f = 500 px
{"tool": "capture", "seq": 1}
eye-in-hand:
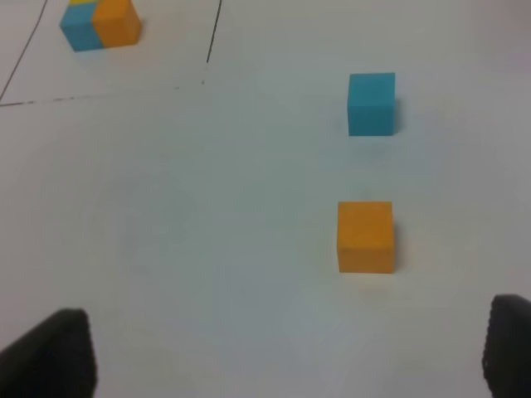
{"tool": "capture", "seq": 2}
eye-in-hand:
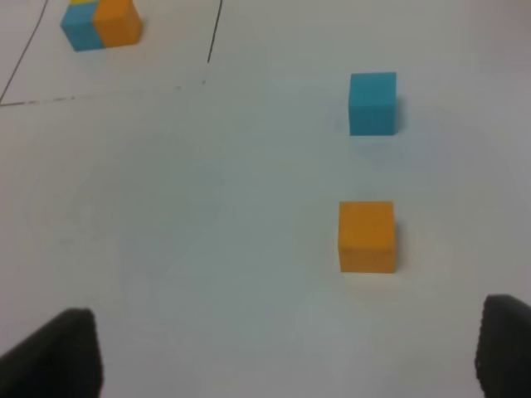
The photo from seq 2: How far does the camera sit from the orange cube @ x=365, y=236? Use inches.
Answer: 14.2
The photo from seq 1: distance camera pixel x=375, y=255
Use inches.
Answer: 14.2
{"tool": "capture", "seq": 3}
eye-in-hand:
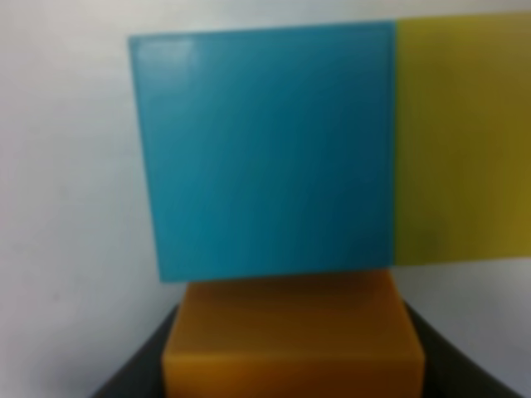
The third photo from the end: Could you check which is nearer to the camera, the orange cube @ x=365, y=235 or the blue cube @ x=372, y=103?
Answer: orange cube
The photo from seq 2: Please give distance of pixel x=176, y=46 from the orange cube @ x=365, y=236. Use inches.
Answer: 14.4
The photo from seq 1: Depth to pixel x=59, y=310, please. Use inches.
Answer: 15.9
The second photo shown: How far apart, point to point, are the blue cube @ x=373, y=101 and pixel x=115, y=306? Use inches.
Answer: 10.8
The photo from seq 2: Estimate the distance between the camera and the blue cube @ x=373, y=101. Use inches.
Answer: 17.1
